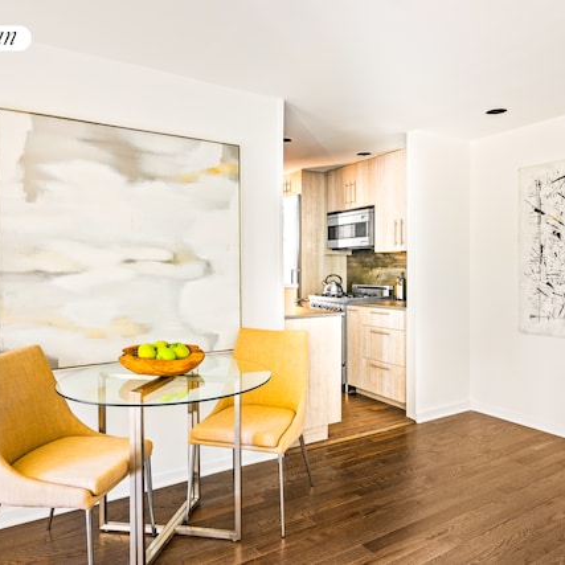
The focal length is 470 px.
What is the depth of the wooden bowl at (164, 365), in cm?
205.9
